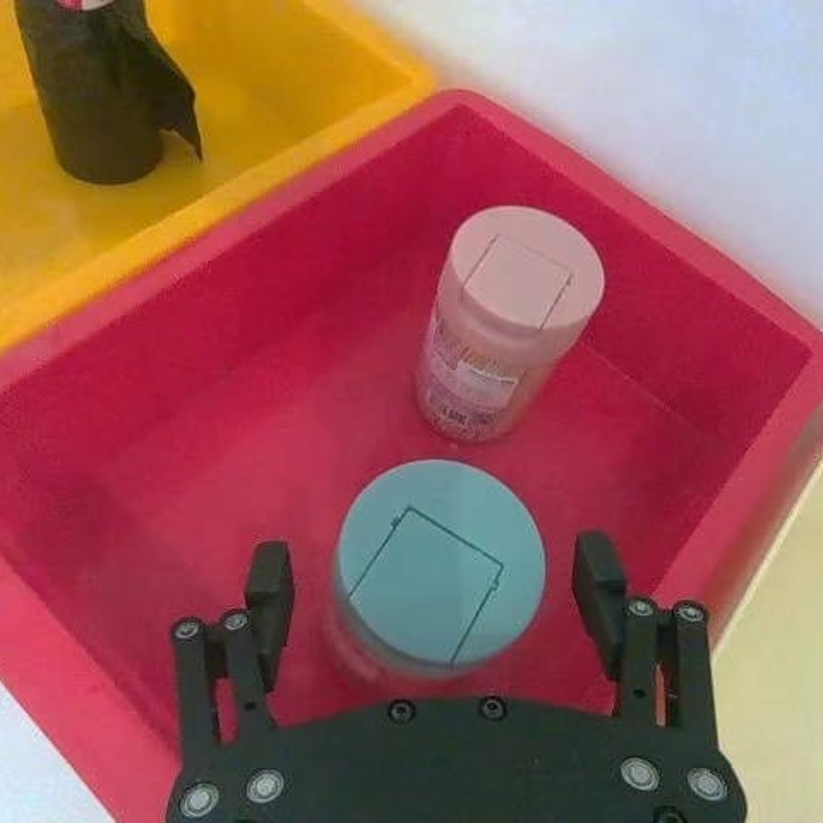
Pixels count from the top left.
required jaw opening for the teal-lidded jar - 2.0 inches.
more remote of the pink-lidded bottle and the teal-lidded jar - The pink-lidded bottle.
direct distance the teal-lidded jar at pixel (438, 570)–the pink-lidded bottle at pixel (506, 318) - 3.2 inches.
